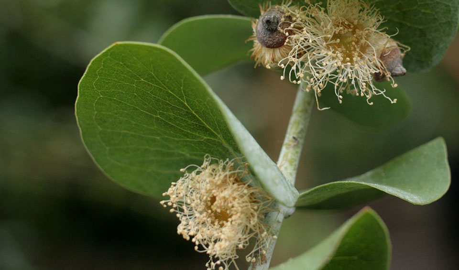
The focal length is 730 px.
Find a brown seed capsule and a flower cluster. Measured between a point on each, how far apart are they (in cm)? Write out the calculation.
Brown seed capsule: at (272, 28), depth ≈ 12.2 cm
Flower cluster: at (220, 211), depth ≈ 12.3 cm
Difference across the image ≈ 3.2 cm
Depth difference = 12.3 − 12.2 = 0.1 cm
Distance = √(difference across the image² + depth difference²) = √(3.2² + 0.1²) = 3.2 cm
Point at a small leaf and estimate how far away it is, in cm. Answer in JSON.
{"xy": [160, 122], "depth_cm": 12.5}
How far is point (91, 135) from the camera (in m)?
0.133
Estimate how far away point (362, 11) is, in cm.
12.4
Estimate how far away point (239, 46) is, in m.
0.156
